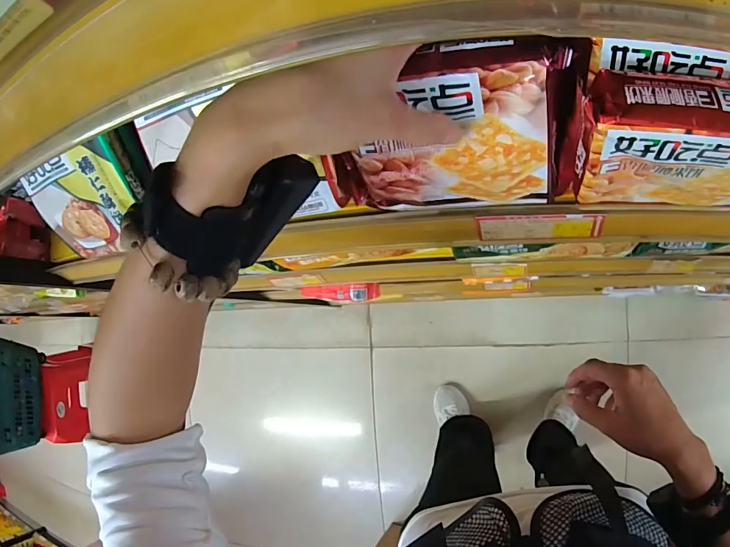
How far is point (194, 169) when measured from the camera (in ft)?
0.600

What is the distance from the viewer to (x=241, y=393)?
160.5 centimetres

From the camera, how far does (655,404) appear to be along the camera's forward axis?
11.70 inches

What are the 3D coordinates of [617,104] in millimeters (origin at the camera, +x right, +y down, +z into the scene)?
(113, -84, 178)

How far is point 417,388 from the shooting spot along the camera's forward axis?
52.44 inches

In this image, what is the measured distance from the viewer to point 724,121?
157mm

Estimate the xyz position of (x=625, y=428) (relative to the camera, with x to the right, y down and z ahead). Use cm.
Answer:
(20.2, 12.4, 30.0)

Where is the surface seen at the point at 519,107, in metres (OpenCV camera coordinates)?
(0.078, -0.091, 0.222)

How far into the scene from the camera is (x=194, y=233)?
19.3 cm

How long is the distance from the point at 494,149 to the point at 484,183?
3.1 centimetres

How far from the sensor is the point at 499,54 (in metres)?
0.203

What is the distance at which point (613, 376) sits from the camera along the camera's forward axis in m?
0.326

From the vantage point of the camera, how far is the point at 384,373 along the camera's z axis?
1379 mm
